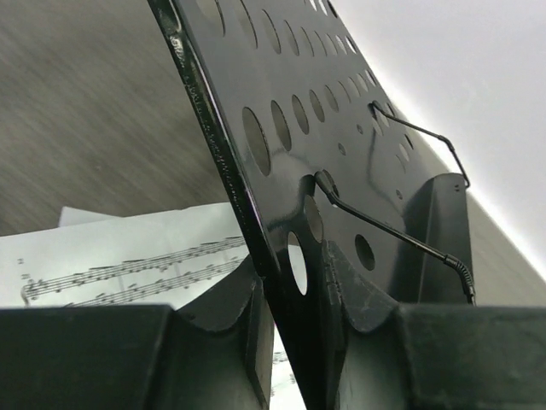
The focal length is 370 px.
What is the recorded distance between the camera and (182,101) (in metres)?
0.346

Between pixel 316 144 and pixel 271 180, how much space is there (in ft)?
0.214

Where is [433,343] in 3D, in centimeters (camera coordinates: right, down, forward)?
(1.6, 1.3, 3.4)

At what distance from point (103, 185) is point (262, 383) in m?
0.223

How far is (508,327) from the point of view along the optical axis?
0.031m

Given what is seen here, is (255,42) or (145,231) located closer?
(255,42)

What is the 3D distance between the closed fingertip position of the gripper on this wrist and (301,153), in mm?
47

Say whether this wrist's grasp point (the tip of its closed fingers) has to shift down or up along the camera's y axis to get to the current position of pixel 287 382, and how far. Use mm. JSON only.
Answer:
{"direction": "down", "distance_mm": 129}

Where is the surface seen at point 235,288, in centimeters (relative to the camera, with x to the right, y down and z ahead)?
(-0.9, 2.2, 9.7)

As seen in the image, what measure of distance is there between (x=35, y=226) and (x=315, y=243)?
205 mm

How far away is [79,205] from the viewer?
0.273 metres

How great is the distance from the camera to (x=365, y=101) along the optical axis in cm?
31.7

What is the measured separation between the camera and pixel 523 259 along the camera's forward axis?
59.7 centimetres

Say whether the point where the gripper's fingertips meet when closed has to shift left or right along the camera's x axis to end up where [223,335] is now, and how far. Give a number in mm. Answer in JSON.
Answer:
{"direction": "left", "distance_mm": 18}

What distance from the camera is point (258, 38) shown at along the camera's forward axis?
0.580 feet

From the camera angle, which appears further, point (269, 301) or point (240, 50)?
point (240, 50)

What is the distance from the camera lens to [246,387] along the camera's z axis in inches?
3.22

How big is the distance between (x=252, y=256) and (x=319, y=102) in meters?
0.134

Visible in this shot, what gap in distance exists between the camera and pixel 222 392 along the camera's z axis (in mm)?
63

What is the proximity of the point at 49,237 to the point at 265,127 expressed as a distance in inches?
7.24

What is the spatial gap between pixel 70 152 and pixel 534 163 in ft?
1.863

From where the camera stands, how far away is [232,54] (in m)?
0.143

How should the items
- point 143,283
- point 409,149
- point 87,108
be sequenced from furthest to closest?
point 409,149 → point 87,108 → point 143,283

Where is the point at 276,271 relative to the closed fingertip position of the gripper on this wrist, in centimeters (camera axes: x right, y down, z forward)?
(-0.9, 0.2, -3.5)

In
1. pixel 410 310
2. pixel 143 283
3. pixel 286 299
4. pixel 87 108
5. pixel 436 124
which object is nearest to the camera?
pixel 410 310

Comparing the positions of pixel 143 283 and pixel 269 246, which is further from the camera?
pixel 143 283

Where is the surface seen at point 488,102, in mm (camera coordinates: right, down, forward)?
(293, -140, 476)
